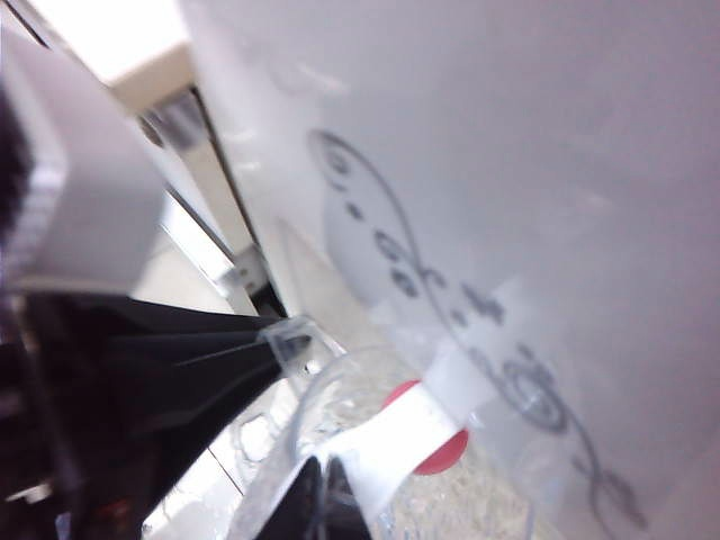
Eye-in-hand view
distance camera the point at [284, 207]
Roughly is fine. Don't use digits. Eleven centimetres
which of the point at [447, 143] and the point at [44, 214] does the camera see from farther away The point at [44, 214]
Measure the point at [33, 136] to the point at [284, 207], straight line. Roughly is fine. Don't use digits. Five centimetres
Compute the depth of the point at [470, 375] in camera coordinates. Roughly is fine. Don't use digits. Eight centimetres
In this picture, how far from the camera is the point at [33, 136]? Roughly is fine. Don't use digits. Seven centimetres
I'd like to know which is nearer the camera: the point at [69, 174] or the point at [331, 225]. The point at [69, 174]
